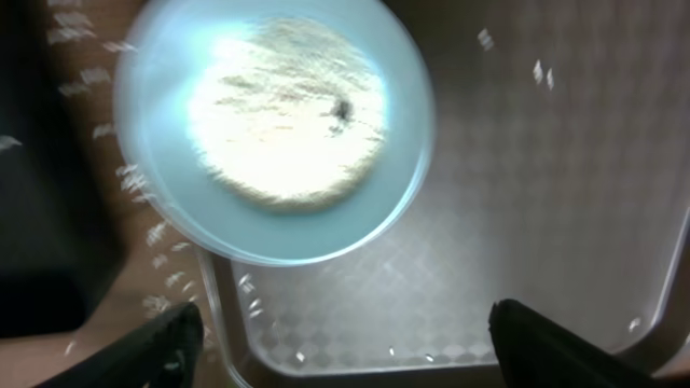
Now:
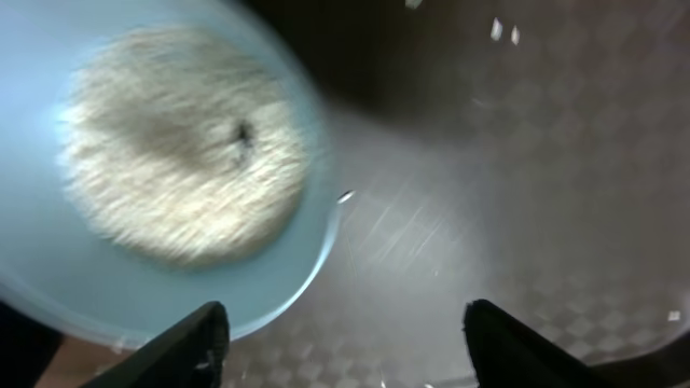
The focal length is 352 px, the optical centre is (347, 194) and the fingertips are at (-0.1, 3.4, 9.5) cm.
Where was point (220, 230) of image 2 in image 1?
[306, 182]
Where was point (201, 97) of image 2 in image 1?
[317, 77]
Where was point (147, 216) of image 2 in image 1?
[250, 160]
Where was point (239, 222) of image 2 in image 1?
[322, 179]
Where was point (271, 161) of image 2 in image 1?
[359, 135]
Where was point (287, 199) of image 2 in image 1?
[363, 168]
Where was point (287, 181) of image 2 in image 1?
[368, 154]
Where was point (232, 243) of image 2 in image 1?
[312, 194]
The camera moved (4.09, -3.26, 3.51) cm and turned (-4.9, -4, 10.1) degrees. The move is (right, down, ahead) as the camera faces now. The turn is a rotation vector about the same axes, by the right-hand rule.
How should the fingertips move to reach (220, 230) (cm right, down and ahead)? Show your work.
Same point in image 1: (306, 182)
Lens distortion: small
Without the rotation = (306, 182) rotated by (4.9, 4, -10.1) degrees = (326, 157)
Parallax in x = 326 - 220 = 106 px
Pixels from centre = 326 - 347 = -21 px
Depth = (focal length · move right - pixels from centre · move ahead) / parallax = (352 · 4.09 - (-21) · 3.51) / 106 = (1439.68 - (-73.71)) / 106 = 1513.39 / 106 = 14.3 cm
Right of the camera = (x - centre x) · depth / focal length = (220 - 347) · 14.3 / 352 = -5.2 cm
Down from the camera = (y - centre y) · depth / focal length = (230 - 194) · 14.3 / 352 = 1.5 cm
From the fingertips = (right, down, depth) - fingertips = (-5.2, 1.5, 14.3) - (-0.1, 3.4, 9.5) = (-5.1, -1.9, 4.8) cm
If I closed now, would that point be between the fingertips? no
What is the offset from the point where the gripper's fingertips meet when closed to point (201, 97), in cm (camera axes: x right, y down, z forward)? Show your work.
Same point in image 1: (317, 77)
Lens distortion: small
Without the rotation = (317, 77) rotated by (4.9, 4, -10.1) degrees = (318, 49)
Parallax in x = 318 - 201 = 117 px
Pixels from centre = 318 - 347 = -29 px
Depth = (focal length · move right - pixels from centre · move ahead) / parallax = (352 · 4.09 - (-29) · 3.51) / 117 = (1439.68 - (-101.79)) / 117 = 1541.47 / 117 = 13.2 cm
Right of the camera = (x - centre x) · depth / focal length = (201 - 347) · 13.2 / 352 = -5.5 cm
Down from the camera = (y - centre y) · depth / focal length = (97 - 194) · 13.2 / 352 = -3.6 cm
From the fingertips = (right, down, depth) - fingertips = (-5.5, -3.6, 13.2) - (-0.1, 3.4, 9.5) = (-5.4, -7.0, 3.7) cm
If I closed now, would that point be between the fingertips? no
